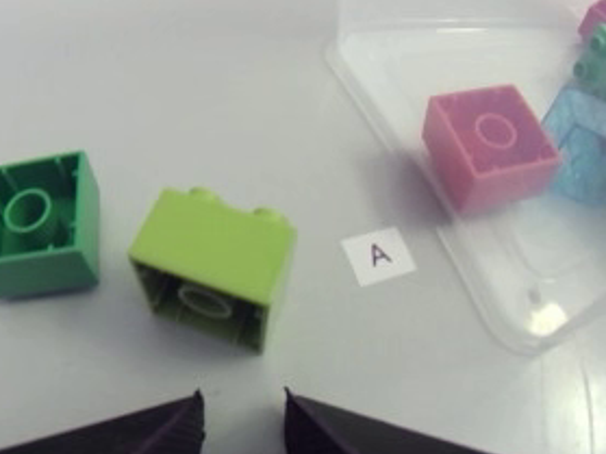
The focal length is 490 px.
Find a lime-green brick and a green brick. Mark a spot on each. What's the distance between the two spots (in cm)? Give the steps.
Lime-green brick: at (211, 248), depth ≈ 10.1 cm
Green brick: at (33, 229), depth ≈ 11.6 cm
Gap across the image ≈ 4.7 cm
Depth gap = 11.6 - 10.1 = 1.5 cm
Total distance = √(gap across the image² + depth gap²) = √(4.7² + 1.5²) = 4.9 cm
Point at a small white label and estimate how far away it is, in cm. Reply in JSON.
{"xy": [381, 259], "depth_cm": 13.5}
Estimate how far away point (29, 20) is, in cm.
19.2
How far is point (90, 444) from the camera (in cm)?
6.5
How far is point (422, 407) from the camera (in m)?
0.116
